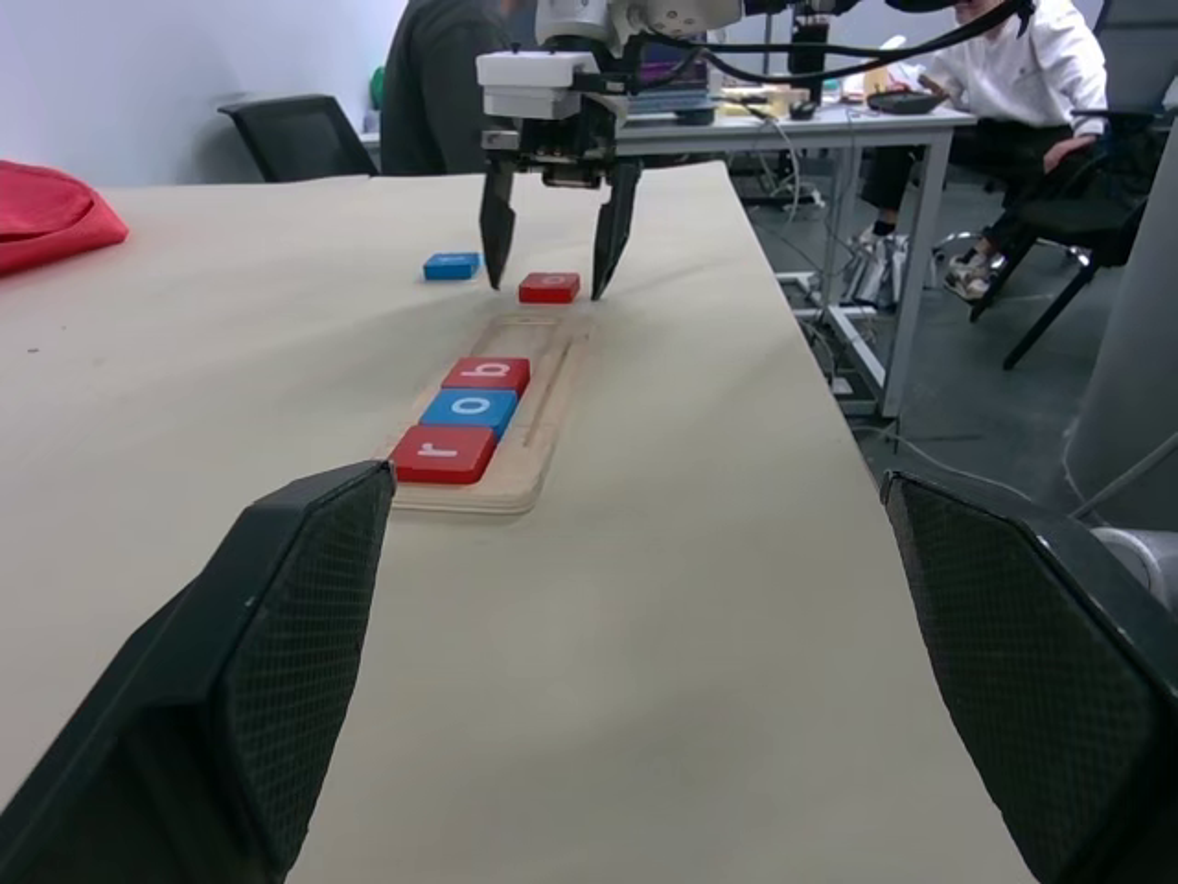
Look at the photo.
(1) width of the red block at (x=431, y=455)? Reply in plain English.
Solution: The red block at (x=431, y=455) has a width of 3cm.
